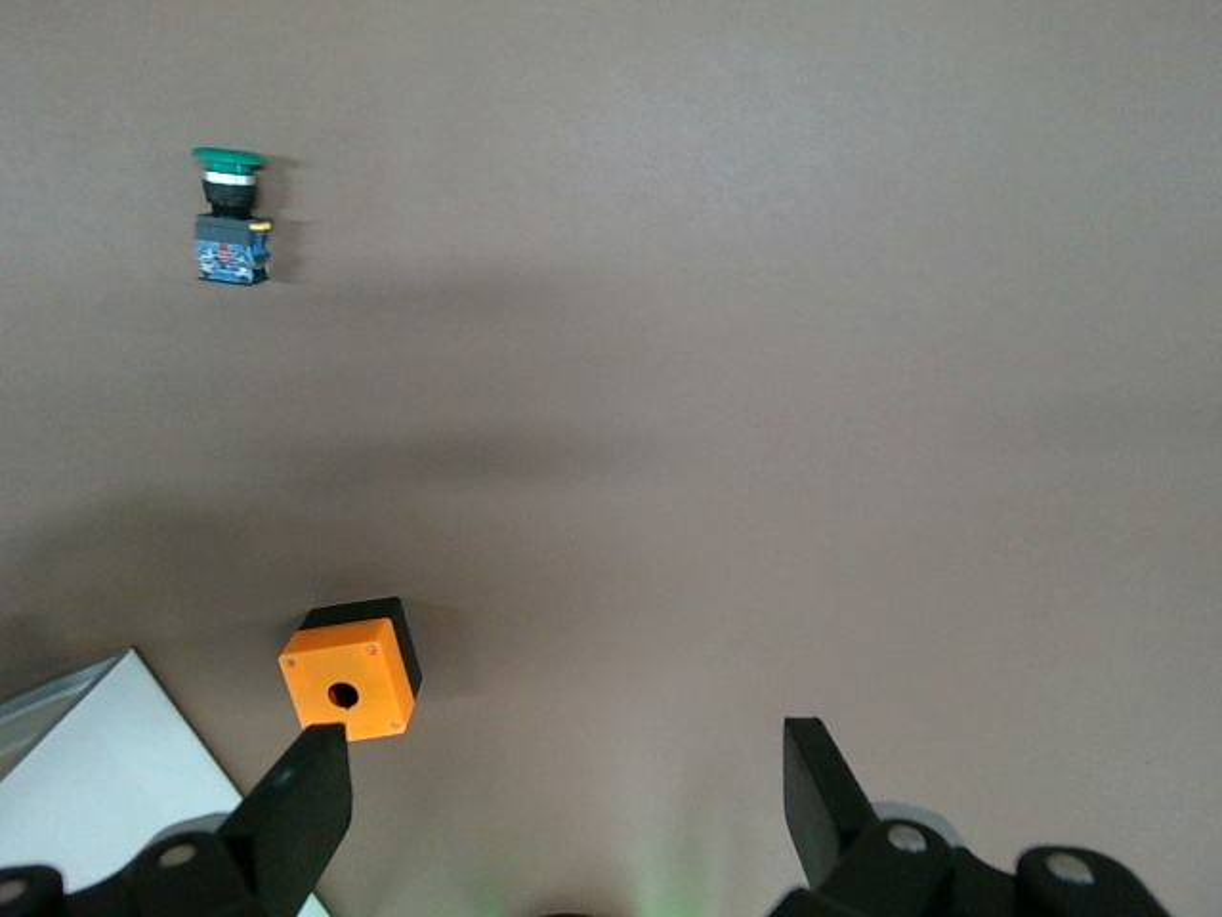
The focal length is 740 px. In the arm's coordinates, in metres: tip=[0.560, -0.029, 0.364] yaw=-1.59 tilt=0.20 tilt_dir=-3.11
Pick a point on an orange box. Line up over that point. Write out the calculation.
Orange box: pixel (350, 667)
Going straight down, the gripper lands at: (588, 383)
Offset right in the image ~ -0.168 m
Offset up in the image ~ -0.185 m
Image right, in the arm's axes = (cos(yaw), sin(yaw)) = (cos(-1.59), sin(-1.59)) = (-0.019, -1.000)
Image up, in the arm's axes = (-sin(yaw), cos(yaw)) = (1.000, -0.019)
Move = offset right * image right + offset up * image up = -0.168 * (-0.019, -1.000) + (-0.185) * (1.000, -0.019) = (-0.182, 0.172) m
Target = tip + move = (0.560, -0.029) + (-0.182, 0.172) = (0.378, 0.143) m
Distance to move = sqrt((-0.182)**2 + 0.172**2) = 0.250 m
Lined up to begin with (within 0.02 m)? 0.250 >= 0.02, so no
